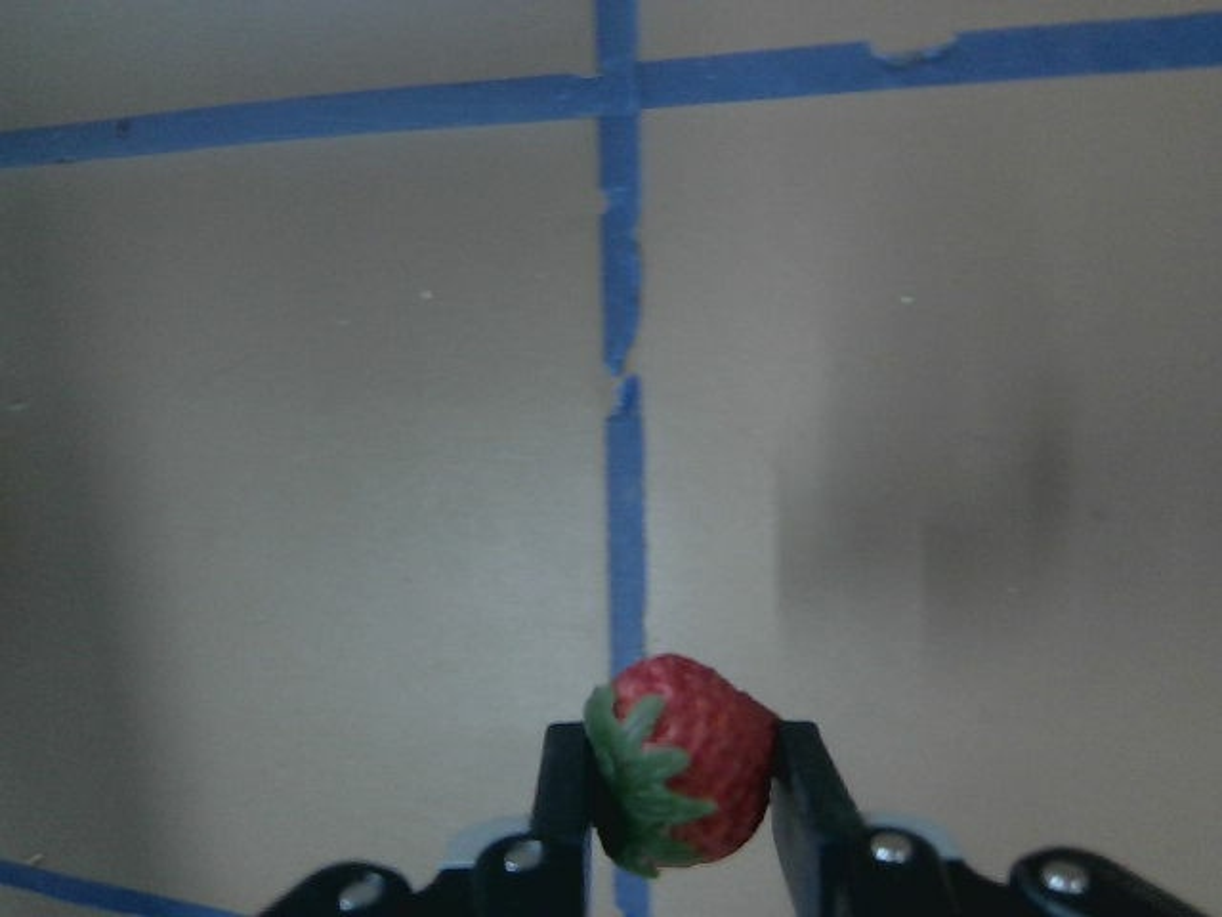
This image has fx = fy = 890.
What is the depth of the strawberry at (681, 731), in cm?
13.9
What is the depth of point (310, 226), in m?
0.224
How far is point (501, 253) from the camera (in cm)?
21.1
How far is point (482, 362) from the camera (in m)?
0.218
